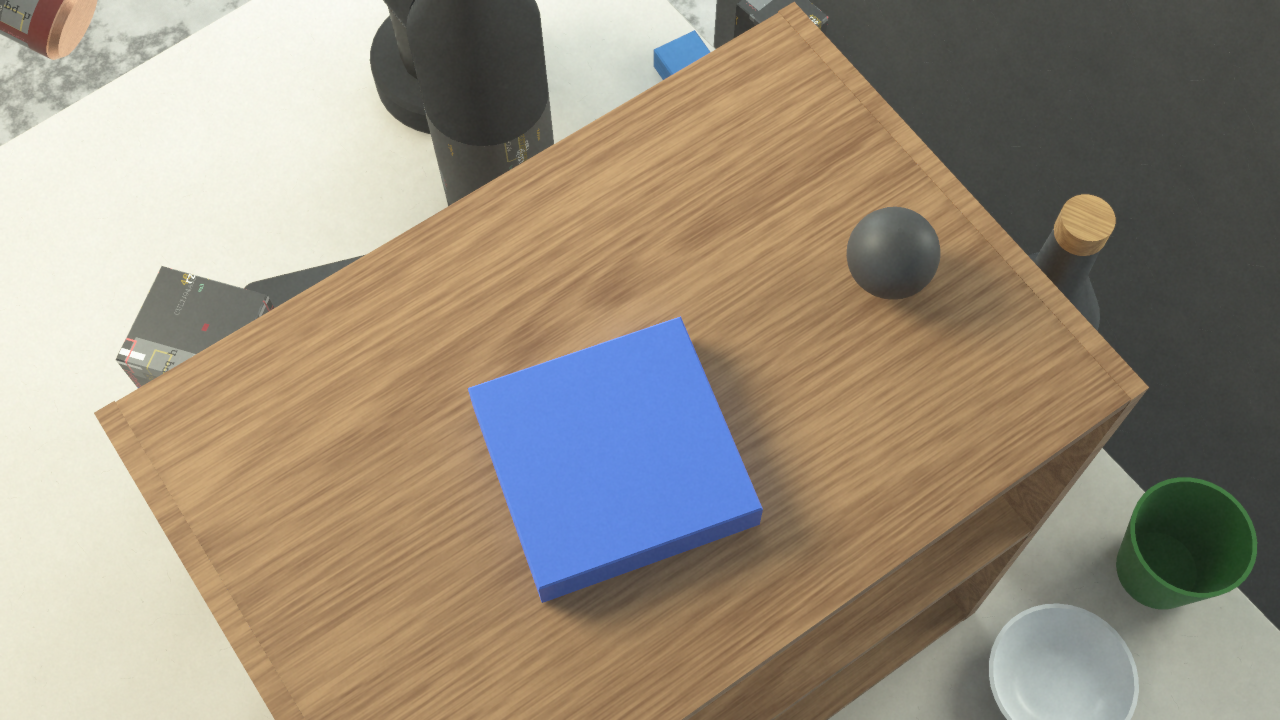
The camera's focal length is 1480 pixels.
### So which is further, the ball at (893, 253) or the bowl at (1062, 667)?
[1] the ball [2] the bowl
[2] the bowl

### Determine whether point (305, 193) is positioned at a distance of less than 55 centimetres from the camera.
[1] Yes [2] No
[2] No

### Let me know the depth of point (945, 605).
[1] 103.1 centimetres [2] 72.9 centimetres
[1] 103.1 centimetres

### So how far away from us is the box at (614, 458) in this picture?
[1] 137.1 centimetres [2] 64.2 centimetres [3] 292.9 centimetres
[2] 64.2 centimetres

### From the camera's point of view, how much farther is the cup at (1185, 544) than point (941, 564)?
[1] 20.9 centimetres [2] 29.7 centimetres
[1] 20.9 centimetres

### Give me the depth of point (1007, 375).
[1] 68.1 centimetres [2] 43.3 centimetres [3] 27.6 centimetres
[1] 68.1 centimetres

